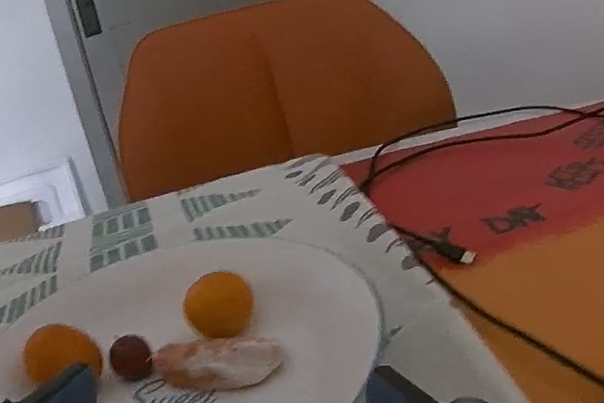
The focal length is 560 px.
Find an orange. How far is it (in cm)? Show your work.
Position in the image: (218, 307)
Opposite edges: (184, 304), (253, 304)
Apparent size = 253 − 184 = 69 px
True size ≈ 3.7 cm
Distance from the camera = focal length × true size / apparent size = 560 × 3.7 / 69 = 30.0 cm
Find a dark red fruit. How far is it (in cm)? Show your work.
Position in the image: (131, 354)
Opposite edges: (131, 335), (131, 381)
Apparent size = 381 − 335 = 46 px
True size ≈ 2.4 cm
Distance from the camera = focal length × true size / apparent size = 560 × 2.4 / 46 = 29.2 cm
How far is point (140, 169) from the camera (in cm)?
71.1
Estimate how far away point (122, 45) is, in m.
1.600
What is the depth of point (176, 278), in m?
0.329
